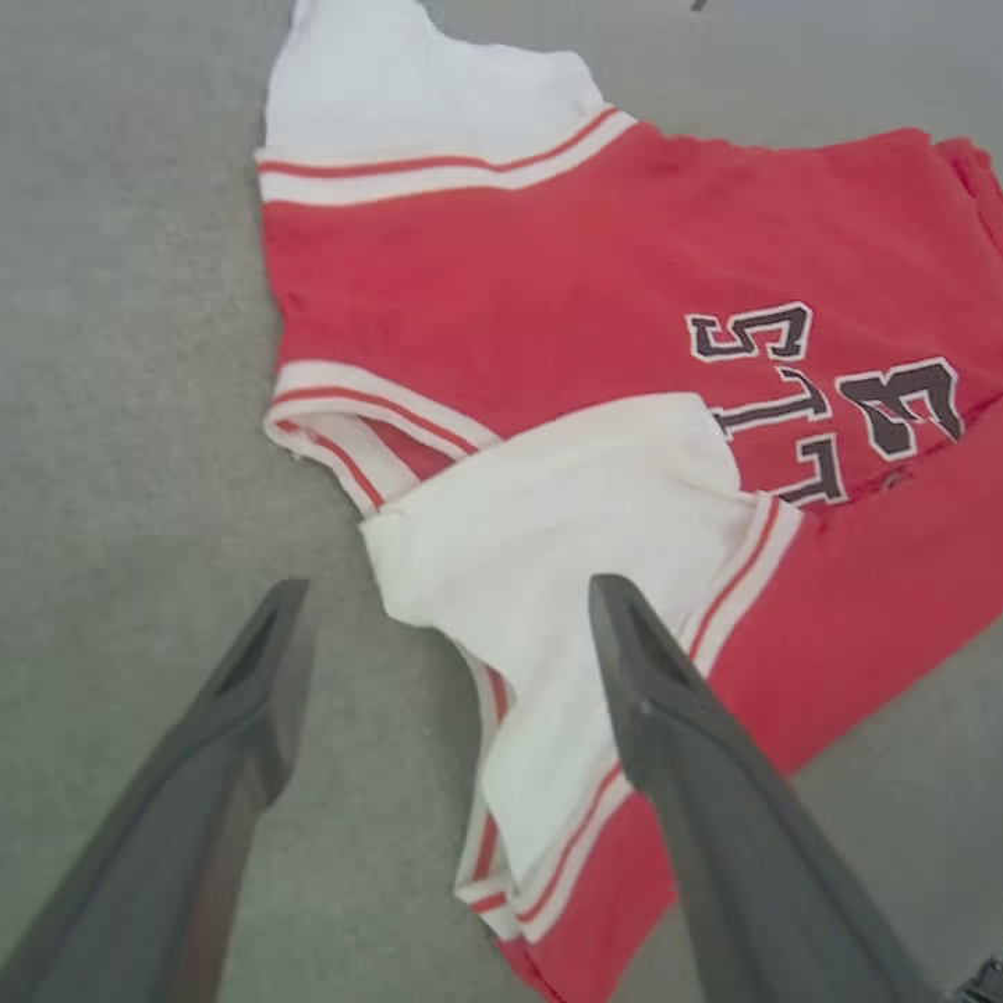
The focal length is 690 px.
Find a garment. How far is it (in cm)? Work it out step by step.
Pixel: (680, 360)
Edges: (282, 51), (882, 702)
Size in pixels = sqrt((882 - 282)**2 + (702 - 51)**2) = 885 px
Physical size ~ 32.8 cm
Depth = focal length * physical size / size in pixels = 690 * 32.8 / 885 = 25.6 cm
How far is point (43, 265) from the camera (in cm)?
19.7
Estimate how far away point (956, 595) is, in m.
0.28
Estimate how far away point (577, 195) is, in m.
0.27
